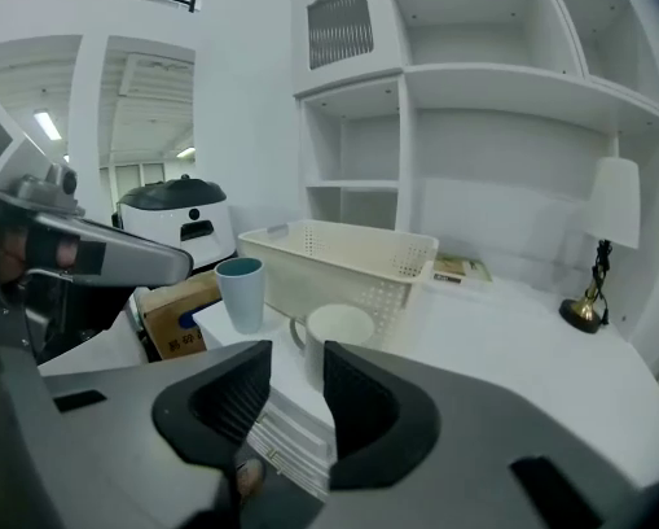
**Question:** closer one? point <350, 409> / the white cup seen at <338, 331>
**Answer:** Point <350, 409> is closer.

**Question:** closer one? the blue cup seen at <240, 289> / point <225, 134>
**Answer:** The blue cup seen at <240, 289> is closer.

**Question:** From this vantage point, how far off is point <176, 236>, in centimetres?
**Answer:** 66.9 centimetres, roughly.

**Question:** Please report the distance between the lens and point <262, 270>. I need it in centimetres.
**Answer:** It's about 28.8 centimetres away.

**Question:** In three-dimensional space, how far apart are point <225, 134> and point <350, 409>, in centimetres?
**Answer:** Around 142.5 centimetres.

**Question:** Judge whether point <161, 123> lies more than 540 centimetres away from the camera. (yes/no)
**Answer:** No.

